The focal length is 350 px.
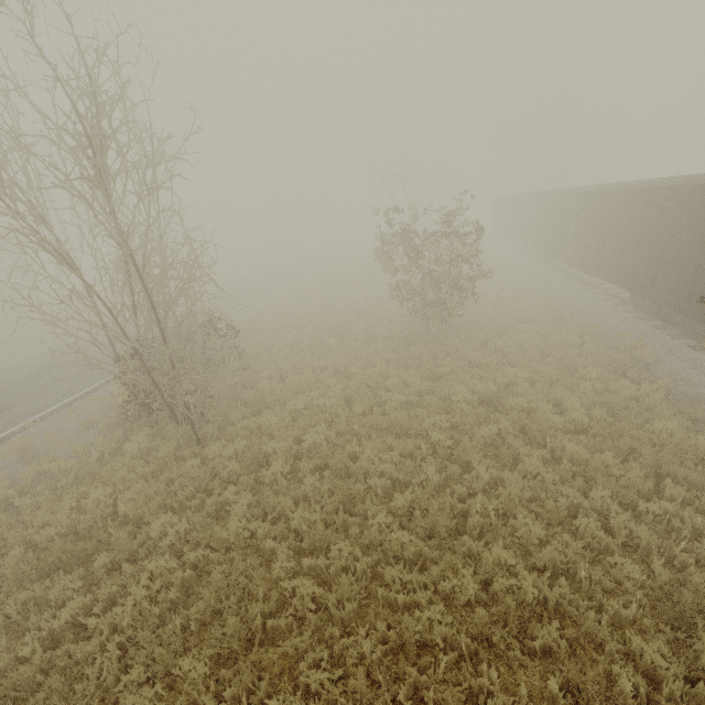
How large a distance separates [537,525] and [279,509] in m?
4.64

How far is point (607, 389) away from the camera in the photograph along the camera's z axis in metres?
10.2

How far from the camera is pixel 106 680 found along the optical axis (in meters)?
4.68

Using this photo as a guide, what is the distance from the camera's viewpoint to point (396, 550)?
18.9 feet

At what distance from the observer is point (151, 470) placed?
898cm

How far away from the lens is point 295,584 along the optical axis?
532 cm

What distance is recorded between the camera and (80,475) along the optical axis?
27.5ft

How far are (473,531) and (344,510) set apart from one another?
99.0 inches

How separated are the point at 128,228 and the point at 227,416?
5647 millimetres

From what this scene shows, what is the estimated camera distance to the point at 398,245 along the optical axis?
49.9ft

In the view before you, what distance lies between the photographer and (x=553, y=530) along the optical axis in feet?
21.0

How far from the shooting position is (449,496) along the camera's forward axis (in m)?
6.84

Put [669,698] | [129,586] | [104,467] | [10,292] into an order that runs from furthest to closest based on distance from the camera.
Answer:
[10,292]
[104,467]
[129,586]
[669,698]

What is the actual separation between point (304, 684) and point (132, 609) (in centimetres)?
329

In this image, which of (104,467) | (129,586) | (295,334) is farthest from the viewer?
(295,334)

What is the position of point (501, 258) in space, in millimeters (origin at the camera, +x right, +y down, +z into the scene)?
(13054, -8237, 30828)

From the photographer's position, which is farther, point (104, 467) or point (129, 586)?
point (104, 467)

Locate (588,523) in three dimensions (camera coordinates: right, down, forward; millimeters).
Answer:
(4009, 2906, 5980)

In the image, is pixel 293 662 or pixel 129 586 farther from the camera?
pixel 129 586

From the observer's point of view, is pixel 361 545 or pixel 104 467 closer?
pixel 361 545

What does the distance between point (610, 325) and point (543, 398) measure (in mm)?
6614
